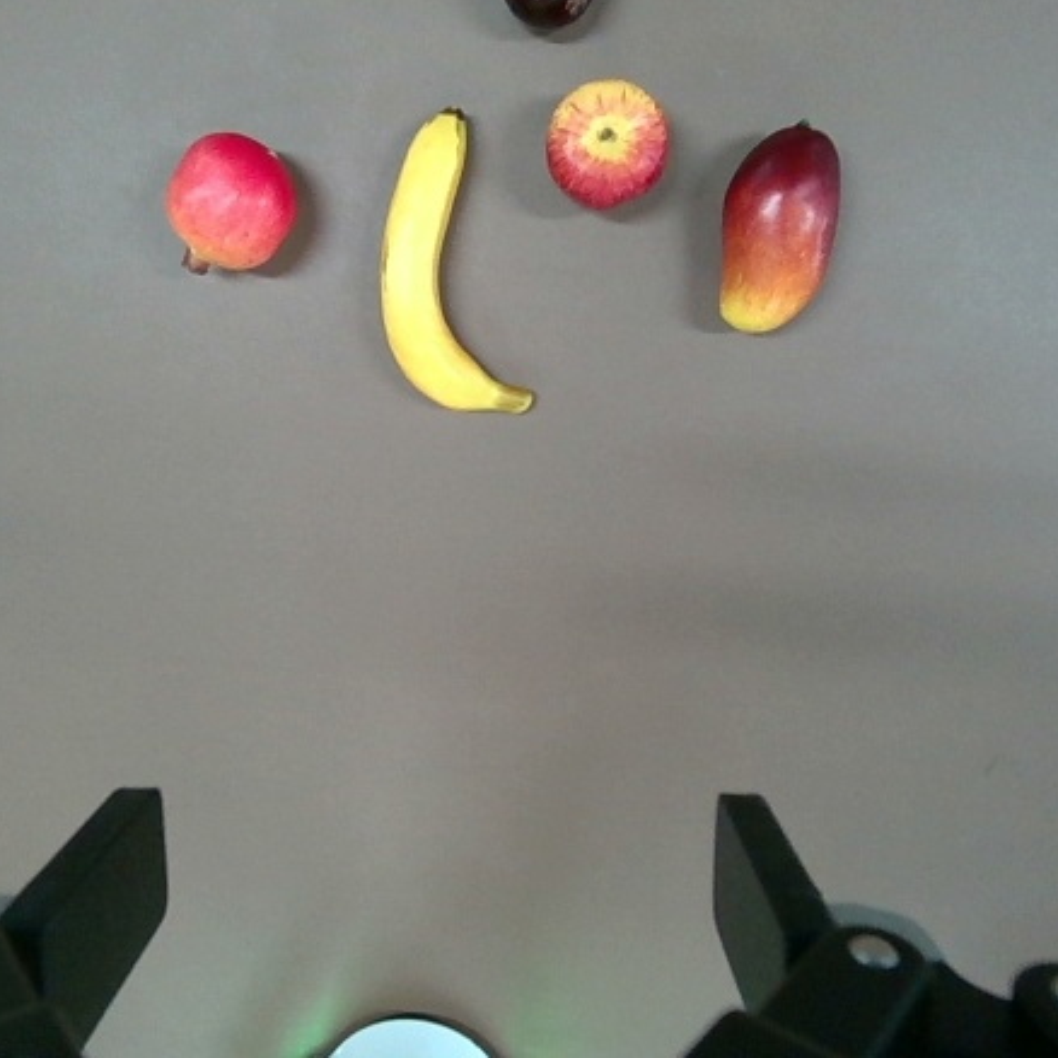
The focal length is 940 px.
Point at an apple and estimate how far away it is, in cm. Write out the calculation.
Pixel: (605, 141)
Opposite edges: (561, 189), (652, 99)
Span in pixels = √((652 − 561)² + (189 − 99)²) = 128 px
Physical span ≈ 7.1 cm
Distance from the camera = focal length × physical span / span in pixels = 940 × 7.1 / 128 = 52.1 cm
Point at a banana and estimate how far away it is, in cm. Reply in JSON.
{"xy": [438, 368], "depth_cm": 59.2}
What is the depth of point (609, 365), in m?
0.618
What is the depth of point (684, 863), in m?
0.683
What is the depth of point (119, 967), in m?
0.134
